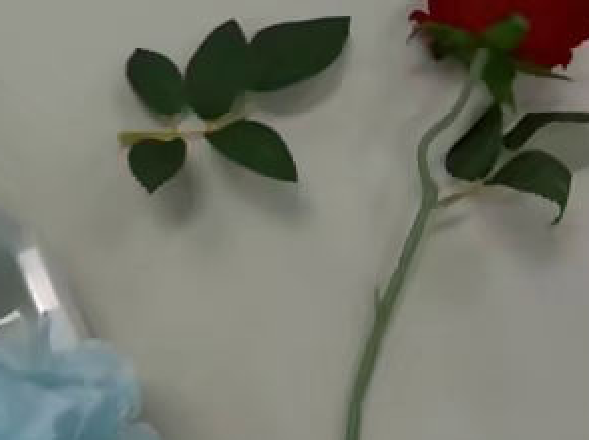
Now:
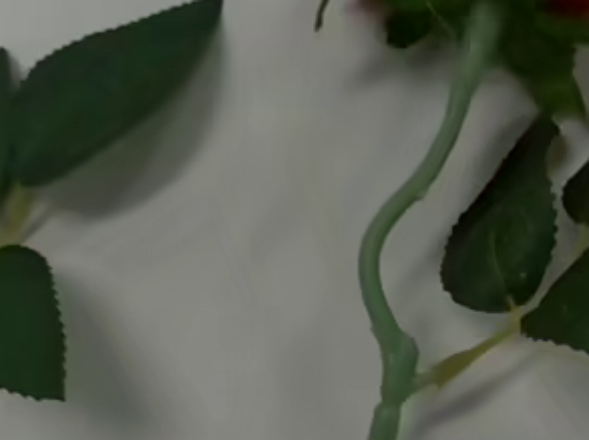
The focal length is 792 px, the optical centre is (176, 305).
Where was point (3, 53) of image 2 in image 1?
[233, 22]
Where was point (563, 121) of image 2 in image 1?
[504, 107]
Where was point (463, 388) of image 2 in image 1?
[450, 214]
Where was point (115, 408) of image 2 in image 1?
[289, 204]
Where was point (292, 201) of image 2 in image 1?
[379, 122]
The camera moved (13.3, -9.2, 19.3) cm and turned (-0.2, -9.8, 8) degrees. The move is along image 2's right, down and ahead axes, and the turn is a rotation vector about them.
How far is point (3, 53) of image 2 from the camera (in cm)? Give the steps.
Match in image 1: (233, 22)
Lens distortion: small
Corrected for the turn = (233, 22) rotated by (0.2, 9.8, -8) degrees = (330, -3)
Disparity in x = 330 - 3 = 327 px
Pixels from centre = 330 - 176 = 154 px
Depth = (focal length × move right - pixels from centre × move ahead) / disparity = (792 × 13.3 - 154 × 19.3) / 327 = (10533.6 - 2972.2) / 327 = 7561.4 / 327 = 23.1 cm
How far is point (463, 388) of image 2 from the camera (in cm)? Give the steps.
Match in image 1: (450, 214)
Lens distortion: small
Corrected for the turn = (450, 214) rotated by (0.2, 9.8, -8) degrees = (595, 154)
Disparity in y = 154 - 388 = -234 px
Pixels from centre = 154 - 305 = -151 px
Depth = (focal length × move down - pixels from centre × move ahead) / disparity = (792 × (-9.2) - (-151) × 19.3) / (-234) = (-7286.4 - (-2914.3)) / (-234) = -4372.1 / (-234) = 18.7 cm
